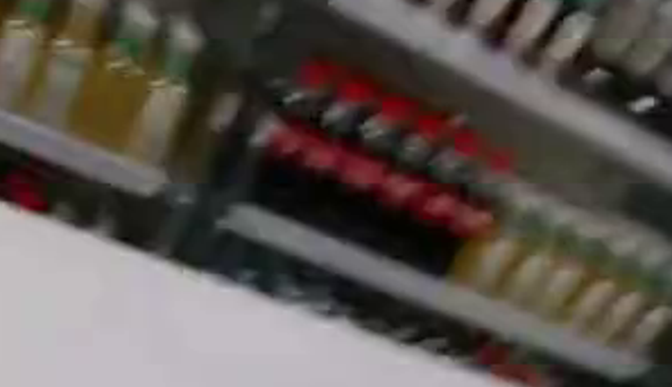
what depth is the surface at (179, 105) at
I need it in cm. 110 centimeters.
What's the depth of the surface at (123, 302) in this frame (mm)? 498 millimeters.
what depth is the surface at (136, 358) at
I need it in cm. 44 centimeters.
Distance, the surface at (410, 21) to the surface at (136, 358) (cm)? 84 centimeters.
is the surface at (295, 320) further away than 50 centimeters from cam Yes.
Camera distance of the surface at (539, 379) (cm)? 157 centimeters.
